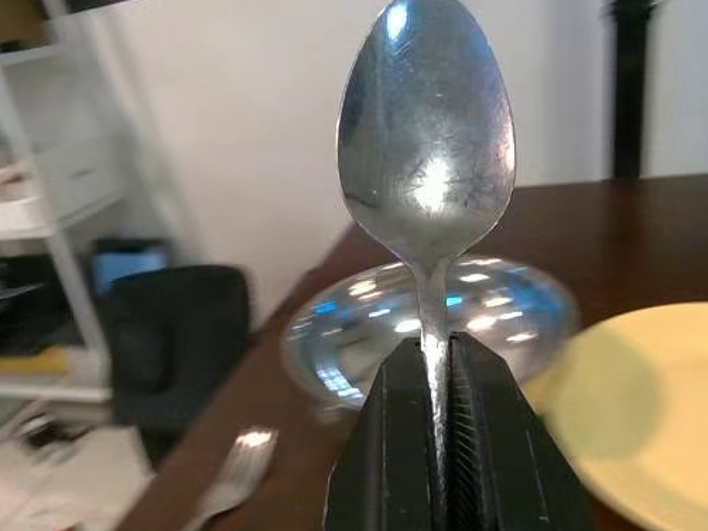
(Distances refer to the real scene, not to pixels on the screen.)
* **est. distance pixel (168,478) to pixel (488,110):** 29.8cm.
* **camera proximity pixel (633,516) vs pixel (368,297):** Pixel (633,516).
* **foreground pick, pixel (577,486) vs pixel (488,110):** Pixel (577,486).
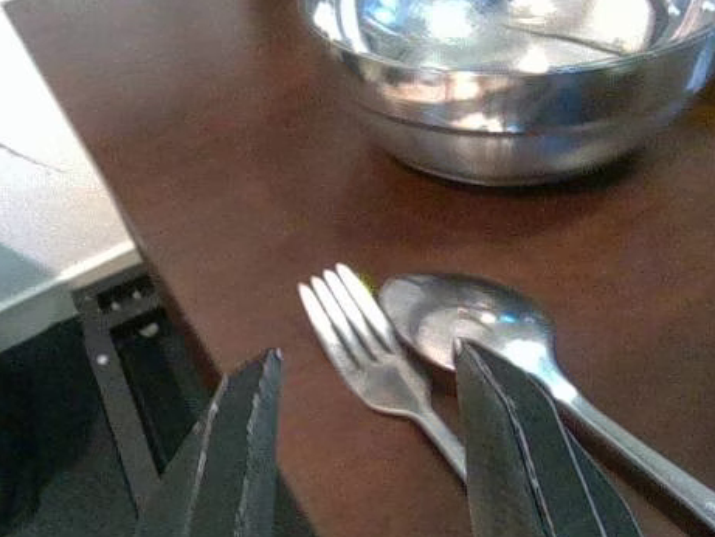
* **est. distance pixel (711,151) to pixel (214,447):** 25.3cm.
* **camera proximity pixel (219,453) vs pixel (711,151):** Pixel (219,453).
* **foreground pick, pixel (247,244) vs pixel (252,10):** Pixel (247,244).
